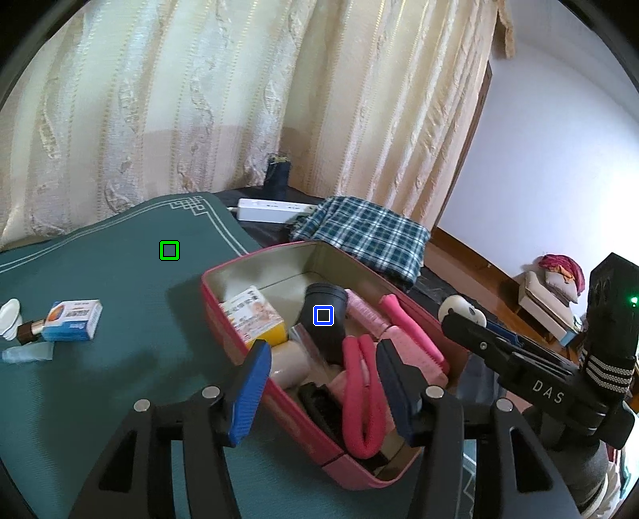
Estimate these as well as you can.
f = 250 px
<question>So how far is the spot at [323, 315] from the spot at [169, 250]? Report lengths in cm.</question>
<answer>Just about 25.5 cm.</answer>
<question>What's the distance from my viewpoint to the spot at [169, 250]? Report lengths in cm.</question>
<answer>That's 31.7 cm.</answer>
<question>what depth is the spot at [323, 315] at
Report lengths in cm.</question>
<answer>24.4 cm.</answer>
